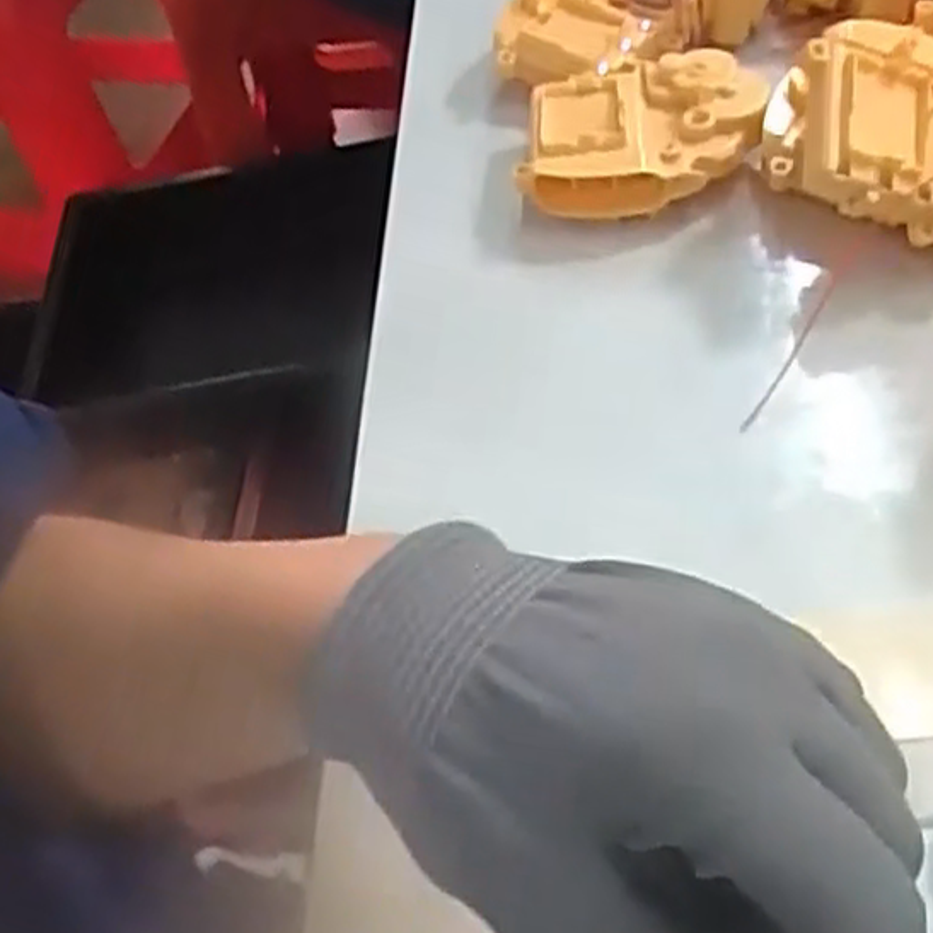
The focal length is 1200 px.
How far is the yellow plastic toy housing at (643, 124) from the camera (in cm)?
48.8
